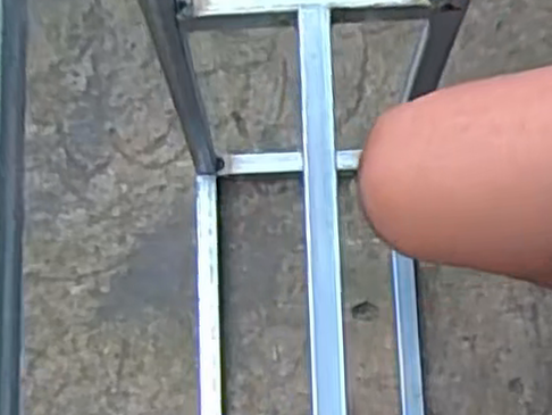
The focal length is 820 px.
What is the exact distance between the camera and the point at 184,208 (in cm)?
81.1

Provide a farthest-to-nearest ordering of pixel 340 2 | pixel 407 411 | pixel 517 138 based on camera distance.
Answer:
pixel 407 411, pixel 340 2, pixel 517 138

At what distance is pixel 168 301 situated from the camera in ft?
2.577

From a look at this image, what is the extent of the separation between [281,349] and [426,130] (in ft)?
1.155

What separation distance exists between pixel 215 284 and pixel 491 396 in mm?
281

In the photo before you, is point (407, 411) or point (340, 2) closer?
point (340, 2)

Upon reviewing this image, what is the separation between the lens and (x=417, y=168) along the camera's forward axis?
0.474m

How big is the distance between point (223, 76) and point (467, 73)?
24.7 cm

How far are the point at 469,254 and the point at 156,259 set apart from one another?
0.384 metres

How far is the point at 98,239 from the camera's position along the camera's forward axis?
0.802m

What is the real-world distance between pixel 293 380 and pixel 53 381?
22.8 cm

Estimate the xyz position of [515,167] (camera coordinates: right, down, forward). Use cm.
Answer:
(13.2, -2.1, 45.9)

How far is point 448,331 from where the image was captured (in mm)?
774

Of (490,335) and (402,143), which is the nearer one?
(402,143)

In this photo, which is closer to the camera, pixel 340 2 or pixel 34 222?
pixel 340 2

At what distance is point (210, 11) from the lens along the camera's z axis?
526mm

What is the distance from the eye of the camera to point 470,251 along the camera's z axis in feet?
1.612

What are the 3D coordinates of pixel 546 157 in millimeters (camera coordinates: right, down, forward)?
(148, -27, 453)

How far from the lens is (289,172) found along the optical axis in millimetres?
814

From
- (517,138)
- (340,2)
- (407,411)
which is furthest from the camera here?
(407,411)

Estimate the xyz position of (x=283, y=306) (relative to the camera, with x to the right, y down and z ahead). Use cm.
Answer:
(0.7, 9.6, 78.2)

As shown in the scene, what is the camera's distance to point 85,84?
33.42 inches
